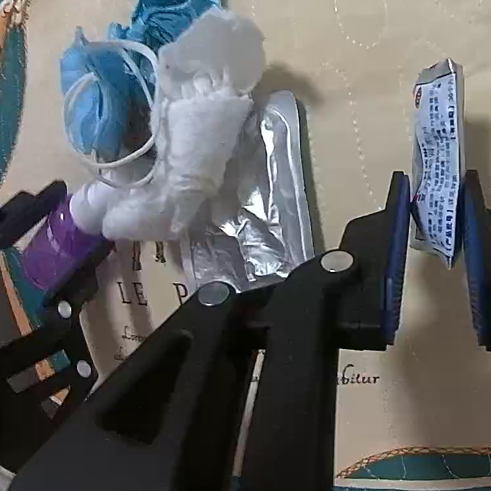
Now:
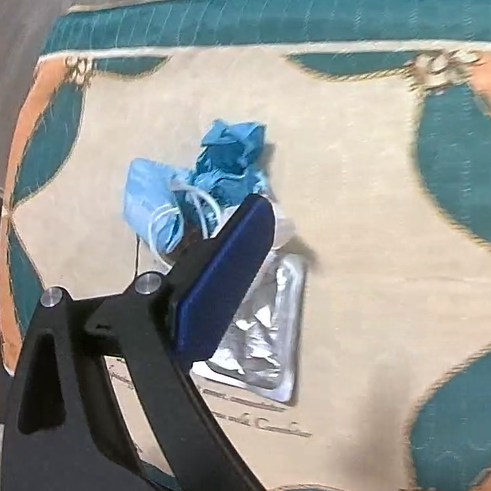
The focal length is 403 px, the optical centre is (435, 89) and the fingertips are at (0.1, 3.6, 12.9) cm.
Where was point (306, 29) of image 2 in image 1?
out of view
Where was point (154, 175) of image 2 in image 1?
[77, 51]
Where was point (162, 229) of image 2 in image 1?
[86, 116]
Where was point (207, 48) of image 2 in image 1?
out of view
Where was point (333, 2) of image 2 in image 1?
out of view
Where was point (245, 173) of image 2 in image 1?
out of view
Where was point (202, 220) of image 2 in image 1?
[143, 86]
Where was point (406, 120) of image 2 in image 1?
out of view
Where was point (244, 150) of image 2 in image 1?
out of view
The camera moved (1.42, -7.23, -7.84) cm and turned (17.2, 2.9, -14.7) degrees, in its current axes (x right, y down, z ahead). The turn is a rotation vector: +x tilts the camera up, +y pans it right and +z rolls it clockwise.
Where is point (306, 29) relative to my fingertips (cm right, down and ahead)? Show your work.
In image 1: out of view, so can't triangulate
Depth by eye ≈ 27.7 cm
Right of the camera ≈ -9.3 cm
Down from the camera ≈ -4.4 cm
Offset = (right, down, depth) - fingertips = (-9.3, -4.4, 27.7) - (0.1, 3.6, 12.9) = (-9.4, -8.0, 14.8) cm
Between the fingers? no
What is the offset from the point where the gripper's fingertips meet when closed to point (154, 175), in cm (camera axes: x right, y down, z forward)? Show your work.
In image 1: (77, 51)
Lens distortion: too large to triangulate
Depth by eye ≈ 20.1 cm
Right of the camera ≈ -17.4 cm
Down from the camera ≈ 5.3 cm
Offset = (right, down, depth) - fingertips = (-17.4, 5.3, 20.1) - (0.1, 3.6, 12.9) = (-17.5, 1.7, 7.2) cm
Between the fingers? no
